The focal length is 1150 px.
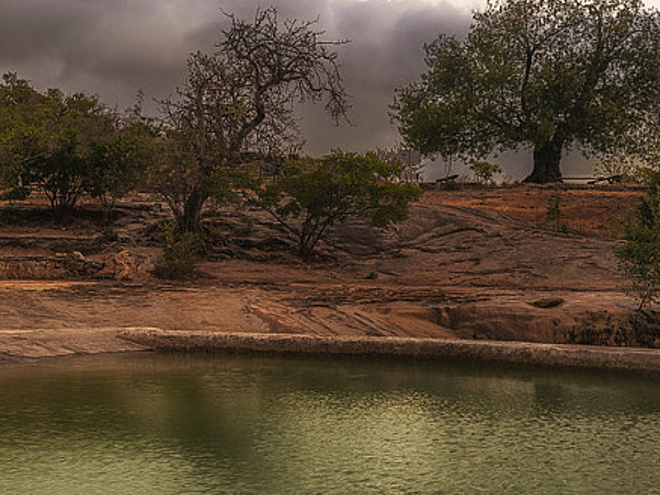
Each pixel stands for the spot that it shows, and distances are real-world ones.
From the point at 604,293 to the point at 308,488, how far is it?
12.4 meters

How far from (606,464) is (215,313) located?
10.1 meters

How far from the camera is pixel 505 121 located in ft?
133

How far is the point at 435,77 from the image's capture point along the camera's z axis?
135ft

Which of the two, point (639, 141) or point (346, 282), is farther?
point (639, 141)

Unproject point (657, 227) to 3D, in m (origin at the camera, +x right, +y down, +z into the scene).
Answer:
(4.67, -0.29, 15.84)

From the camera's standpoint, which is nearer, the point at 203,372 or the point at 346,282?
the point at 203,372

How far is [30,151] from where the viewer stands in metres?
30.2

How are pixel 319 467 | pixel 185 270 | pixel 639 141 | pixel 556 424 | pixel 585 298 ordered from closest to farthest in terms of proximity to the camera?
pixel 319 467, pixel 556 424, pixel 585 298, pixel 185 270, pixel 639 141

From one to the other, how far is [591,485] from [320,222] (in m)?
21.8

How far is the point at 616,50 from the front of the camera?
1581 inches

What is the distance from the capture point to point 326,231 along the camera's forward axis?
30.4m

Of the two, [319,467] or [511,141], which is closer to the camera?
[319,467]

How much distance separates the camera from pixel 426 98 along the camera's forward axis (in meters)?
41.3

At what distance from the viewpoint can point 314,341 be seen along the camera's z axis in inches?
604

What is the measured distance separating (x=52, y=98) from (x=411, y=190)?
65.1 feet

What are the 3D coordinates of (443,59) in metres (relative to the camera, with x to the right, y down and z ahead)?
(4.16, -6.77, 41.12)

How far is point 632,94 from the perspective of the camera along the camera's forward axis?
40.1 metres

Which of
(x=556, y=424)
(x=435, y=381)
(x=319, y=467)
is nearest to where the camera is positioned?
(x=319, y=467)

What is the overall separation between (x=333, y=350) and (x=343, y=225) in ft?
54.1

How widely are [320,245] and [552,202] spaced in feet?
28.2

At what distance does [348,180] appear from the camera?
28633 millimetres

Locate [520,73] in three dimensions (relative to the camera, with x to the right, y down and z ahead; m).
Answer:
(6.88, -6.26, 40.58)
